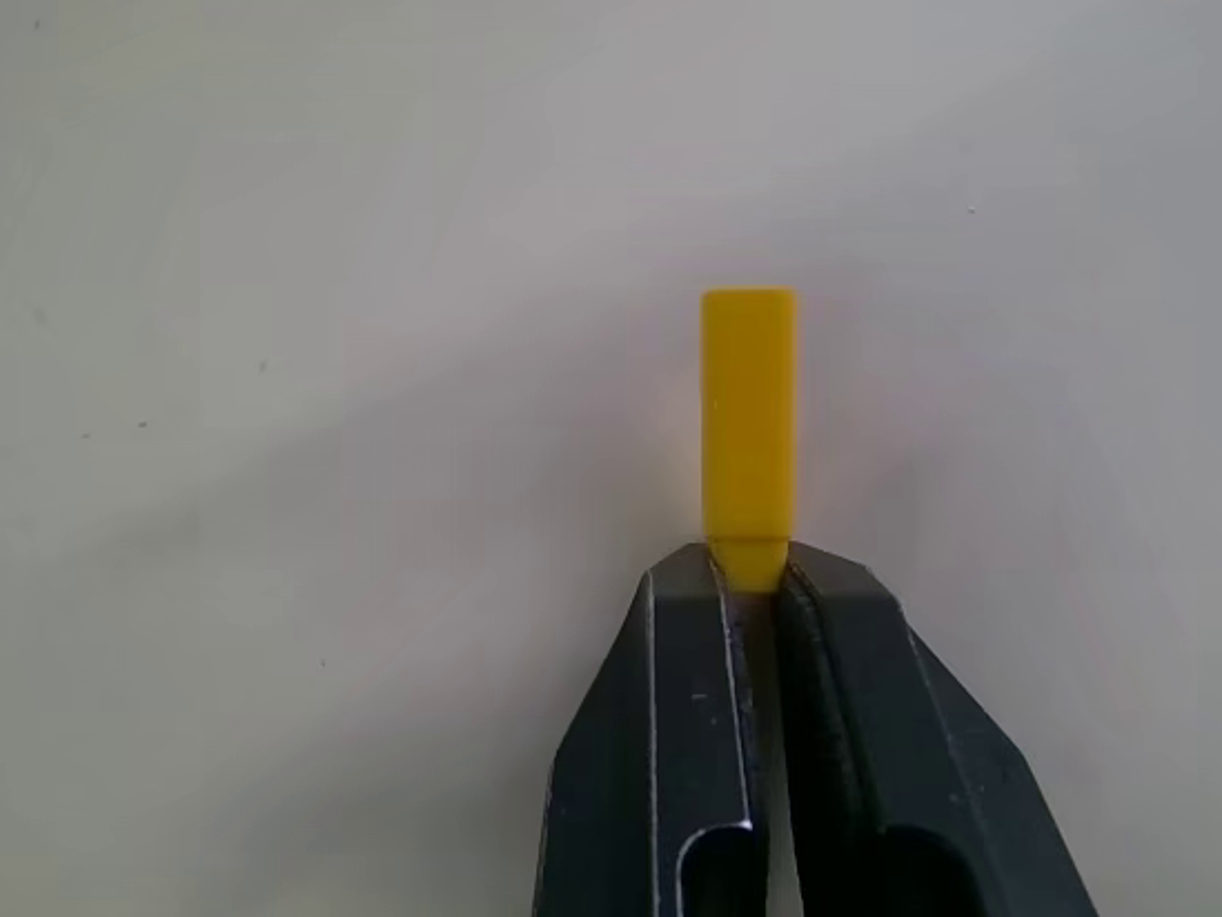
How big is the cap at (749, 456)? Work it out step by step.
Real span ≈ 3.1 cm
Opposite edges: (749, 288), (749, 590)
Span in pixels = 590 − 288 = 302 px
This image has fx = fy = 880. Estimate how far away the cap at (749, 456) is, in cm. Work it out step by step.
Distance = focal length × real span / span in pixels = 880 × 3.1 / 302 = 9.0 cm
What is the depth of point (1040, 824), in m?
0.061
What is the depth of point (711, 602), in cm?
7.8
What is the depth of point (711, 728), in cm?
6.6
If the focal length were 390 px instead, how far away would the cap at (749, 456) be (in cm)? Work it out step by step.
Distance = focal length × real span / span in pixels = 390 × 3.1 / 302 = 4.0 cm
